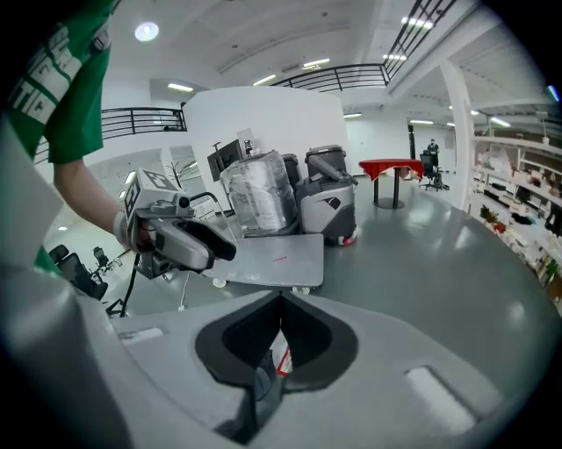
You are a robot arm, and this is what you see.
Farther one, the point at 362,276 or the floor-cleaning machine located at 330,206? Answer in JSON.
=> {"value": "floor-cleaning machine located at 330,206"}
Depth-wise, the cart located at 272,258 or the point at 322,123: which comes first? Answer in JSON.
=> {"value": "cart located at 272,258"}
Find the difference in distance from the camera, the point at 379,207 versus the point at 352,266. I need it in centimeters. Answer in JSON.
=> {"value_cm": 86.4}
Q: distance between the point at 400,253 and the point at 379,207? I need it in centimeters. Answer in JSON.
=> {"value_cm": 119.0}
Can you tell how far the point at 249,163 is from the camera? I need it in centimeters. Answer in JSON.
=> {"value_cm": 124.8}
Compare the point at 400,253 with the point at 291,213: which one is closer to the camera? Answer in JSON.
=> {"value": "point at 400,253"}
